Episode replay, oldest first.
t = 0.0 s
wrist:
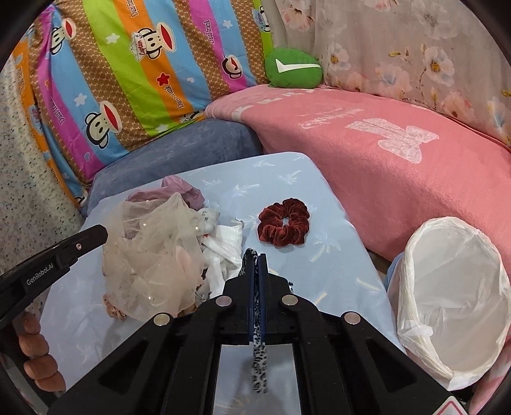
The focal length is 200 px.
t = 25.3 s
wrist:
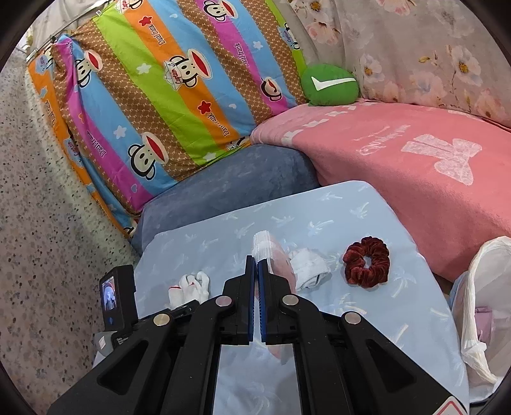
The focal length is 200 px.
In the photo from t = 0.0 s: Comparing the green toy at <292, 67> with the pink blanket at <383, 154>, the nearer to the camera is the pink blanket.
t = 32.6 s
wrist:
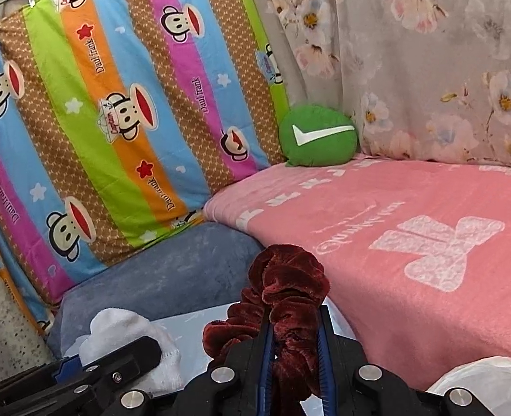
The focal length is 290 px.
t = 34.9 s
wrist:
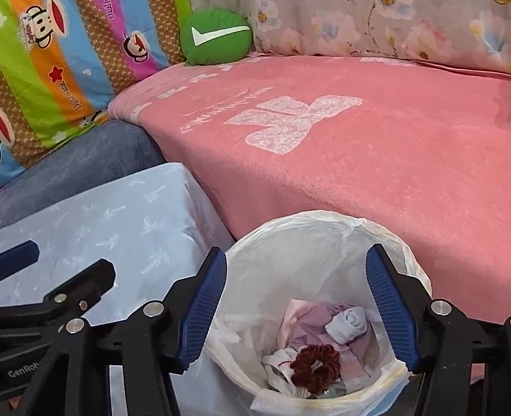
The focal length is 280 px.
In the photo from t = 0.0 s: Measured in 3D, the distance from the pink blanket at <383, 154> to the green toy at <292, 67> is 966 mm.
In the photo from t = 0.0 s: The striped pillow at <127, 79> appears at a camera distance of 587 mm.
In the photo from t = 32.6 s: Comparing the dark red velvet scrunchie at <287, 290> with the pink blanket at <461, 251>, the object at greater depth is the pink blanket.
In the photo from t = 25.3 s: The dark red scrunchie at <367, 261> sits 267 mm from the camera.
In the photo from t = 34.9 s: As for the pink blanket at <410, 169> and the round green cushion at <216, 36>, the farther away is the round green cushion.
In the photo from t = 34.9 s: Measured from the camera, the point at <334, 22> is 840 mm away.
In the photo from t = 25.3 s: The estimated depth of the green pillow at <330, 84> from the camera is 925 mm.
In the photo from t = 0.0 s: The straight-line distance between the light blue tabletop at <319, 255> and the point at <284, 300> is 181 mm.
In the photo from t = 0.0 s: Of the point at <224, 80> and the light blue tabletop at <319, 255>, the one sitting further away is the point at <224, 80>.
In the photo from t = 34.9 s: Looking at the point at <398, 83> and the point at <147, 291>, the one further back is the point at <398, 83>.
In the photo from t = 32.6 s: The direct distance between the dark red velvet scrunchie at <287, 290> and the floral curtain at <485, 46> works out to 943 mm.
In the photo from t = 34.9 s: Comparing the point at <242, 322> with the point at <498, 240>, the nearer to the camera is the point at <498, 240>.
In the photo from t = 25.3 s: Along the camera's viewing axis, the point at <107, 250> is 714 mm out.
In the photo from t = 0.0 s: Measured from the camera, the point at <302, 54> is 903 mm away.
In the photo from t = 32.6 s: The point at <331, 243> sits 618 mm from the camera.
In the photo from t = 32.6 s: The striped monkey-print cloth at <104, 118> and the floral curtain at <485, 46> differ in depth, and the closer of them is the floral curtain.
